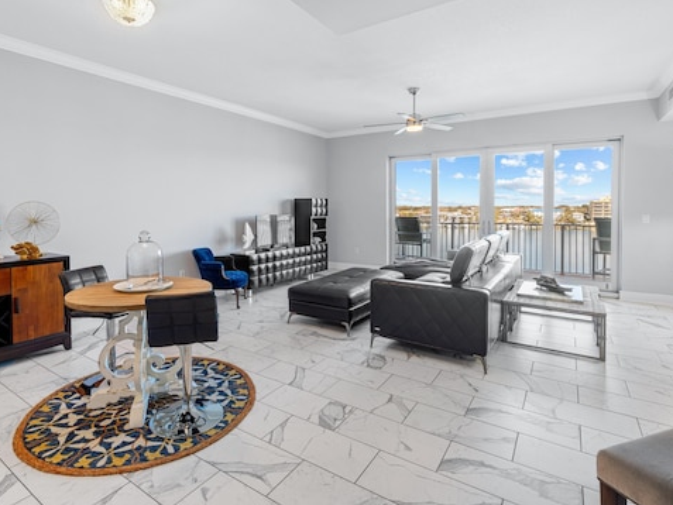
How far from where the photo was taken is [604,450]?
1483mm

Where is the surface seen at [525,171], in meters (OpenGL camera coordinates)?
(3.00, 1.29, -6.64)

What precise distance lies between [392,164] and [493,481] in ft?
21.3

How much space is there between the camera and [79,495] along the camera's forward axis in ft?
5.67

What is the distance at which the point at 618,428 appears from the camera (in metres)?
2.46

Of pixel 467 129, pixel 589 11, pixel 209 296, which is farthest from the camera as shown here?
pixel 467 129

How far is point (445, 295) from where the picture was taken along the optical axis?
3.31 m

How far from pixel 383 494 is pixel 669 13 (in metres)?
4.19

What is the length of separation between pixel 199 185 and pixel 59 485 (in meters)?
4.31

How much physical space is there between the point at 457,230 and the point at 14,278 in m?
6.65

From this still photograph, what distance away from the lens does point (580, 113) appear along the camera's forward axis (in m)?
6.10

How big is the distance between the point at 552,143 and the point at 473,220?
1669 millimetres

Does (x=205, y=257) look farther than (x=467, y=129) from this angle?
No

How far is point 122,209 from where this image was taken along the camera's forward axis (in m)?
4.52

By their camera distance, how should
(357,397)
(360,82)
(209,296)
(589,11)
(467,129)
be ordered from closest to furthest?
(209,296) < (357,397) < (589,11) < (360,82) < (467,129)

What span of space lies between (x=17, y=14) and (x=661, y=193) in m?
7.41

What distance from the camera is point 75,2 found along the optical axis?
2.90 m

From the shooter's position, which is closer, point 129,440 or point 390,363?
point 129,440

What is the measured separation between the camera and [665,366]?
3475 millimetres

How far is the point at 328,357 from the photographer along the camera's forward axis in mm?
3528

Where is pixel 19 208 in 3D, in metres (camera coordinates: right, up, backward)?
(-2.90, 0.40, -3.44)

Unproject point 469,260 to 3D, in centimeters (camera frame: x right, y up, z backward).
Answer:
(108, -7, -335)
